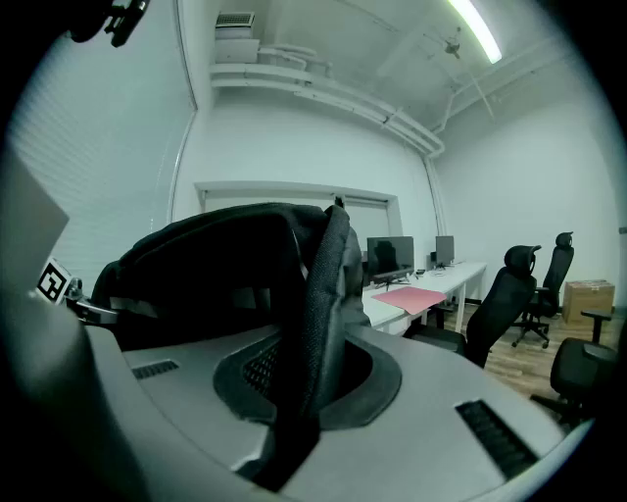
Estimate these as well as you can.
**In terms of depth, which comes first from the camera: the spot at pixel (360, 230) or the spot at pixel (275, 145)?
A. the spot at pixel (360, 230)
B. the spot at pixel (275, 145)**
B

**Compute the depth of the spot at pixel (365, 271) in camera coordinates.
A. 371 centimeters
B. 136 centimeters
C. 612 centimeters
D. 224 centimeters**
B

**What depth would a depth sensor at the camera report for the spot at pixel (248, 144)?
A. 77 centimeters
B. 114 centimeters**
B

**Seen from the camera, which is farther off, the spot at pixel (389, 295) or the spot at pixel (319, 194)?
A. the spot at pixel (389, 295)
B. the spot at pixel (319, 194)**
B

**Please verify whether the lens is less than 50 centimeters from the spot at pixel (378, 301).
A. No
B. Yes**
A

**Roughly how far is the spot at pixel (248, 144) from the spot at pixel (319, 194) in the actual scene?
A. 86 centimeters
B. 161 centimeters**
A

